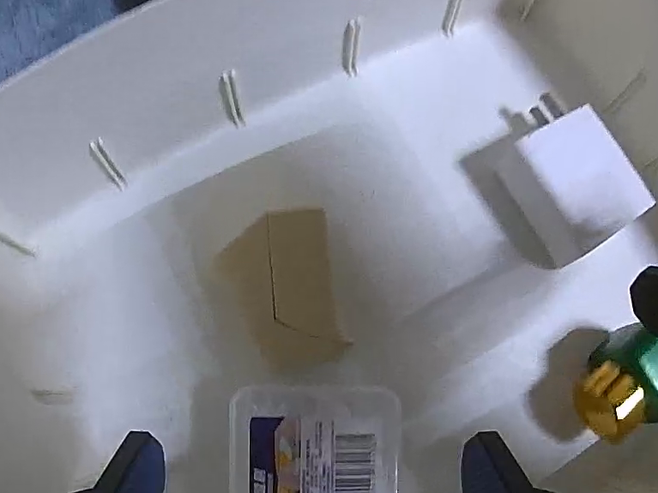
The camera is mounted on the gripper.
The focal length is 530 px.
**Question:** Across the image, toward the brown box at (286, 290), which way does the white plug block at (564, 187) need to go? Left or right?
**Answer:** left

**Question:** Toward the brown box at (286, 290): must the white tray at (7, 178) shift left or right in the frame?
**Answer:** right

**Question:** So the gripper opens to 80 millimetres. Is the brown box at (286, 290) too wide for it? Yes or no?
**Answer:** no

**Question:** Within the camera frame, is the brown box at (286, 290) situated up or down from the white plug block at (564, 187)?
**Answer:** down

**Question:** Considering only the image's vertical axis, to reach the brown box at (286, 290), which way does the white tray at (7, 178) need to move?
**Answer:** down

